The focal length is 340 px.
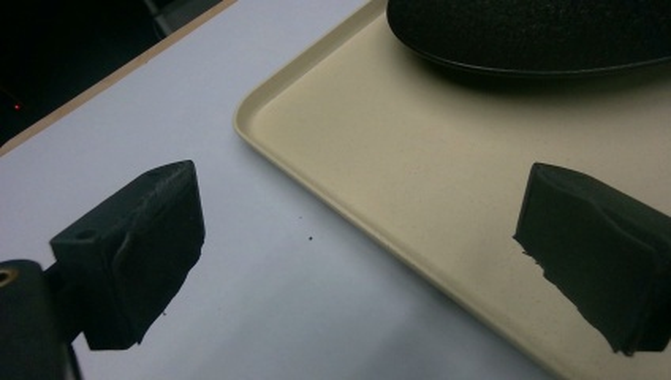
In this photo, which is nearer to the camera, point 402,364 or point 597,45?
point 402,364

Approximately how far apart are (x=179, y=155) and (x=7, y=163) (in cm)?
21.6

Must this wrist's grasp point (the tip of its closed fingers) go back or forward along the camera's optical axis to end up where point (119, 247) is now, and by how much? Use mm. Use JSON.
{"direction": "back", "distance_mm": 49}

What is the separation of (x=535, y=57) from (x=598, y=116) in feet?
0.14

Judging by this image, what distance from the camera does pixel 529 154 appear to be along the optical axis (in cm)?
16.2

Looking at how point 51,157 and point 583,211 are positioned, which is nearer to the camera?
point 583,211

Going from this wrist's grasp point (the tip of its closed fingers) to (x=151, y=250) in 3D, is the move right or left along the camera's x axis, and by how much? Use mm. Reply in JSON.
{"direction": "left", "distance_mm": 48}

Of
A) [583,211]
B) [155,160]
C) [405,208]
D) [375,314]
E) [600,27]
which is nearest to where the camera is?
[583,211]

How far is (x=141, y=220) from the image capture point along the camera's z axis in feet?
0.22

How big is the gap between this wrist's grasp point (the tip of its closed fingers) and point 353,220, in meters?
0.04

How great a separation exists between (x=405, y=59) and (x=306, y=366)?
19.8cm

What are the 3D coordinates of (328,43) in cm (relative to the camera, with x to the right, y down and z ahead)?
(-0.6, -11.2, 26.3)

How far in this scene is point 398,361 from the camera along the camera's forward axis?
124mm

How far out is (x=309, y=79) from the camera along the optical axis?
9.92 inches

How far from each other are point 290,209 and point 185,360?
84 millimetres

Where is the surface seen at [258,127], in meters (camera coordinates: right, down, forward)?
(-0.053, -0.043, 0.235)

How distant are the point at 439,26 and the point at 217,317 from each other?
21.2 centimetres

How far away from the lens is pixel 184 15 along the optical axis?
1.50 meters

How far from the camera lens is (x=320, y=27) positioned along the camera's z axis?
0.31m

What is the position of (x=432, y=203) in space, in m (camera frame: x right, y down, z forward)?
(0.045, 0.006, 0.160)

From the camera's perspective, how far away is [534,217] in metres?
0.09

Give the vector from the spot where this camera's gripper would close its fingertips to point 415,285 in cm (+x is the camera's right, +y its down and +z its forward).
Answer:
(2.3, 3.7, 2.8)

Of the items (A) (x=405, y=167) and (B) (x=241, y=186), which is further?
(B) (x=241, y=186)

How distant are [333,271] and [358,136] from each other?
0.08m

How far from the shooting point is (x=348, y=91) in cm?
23.2

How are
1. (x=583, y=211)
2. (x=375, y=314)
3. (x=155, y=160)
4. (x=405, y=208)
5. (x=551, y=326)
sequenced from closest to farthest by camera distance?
(x=583, y=211)
(x=551, y=326)
(x=375, y=314)
(x=405, y=208)
(x=155, y=160)

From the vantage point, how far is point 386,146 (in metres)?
0.19
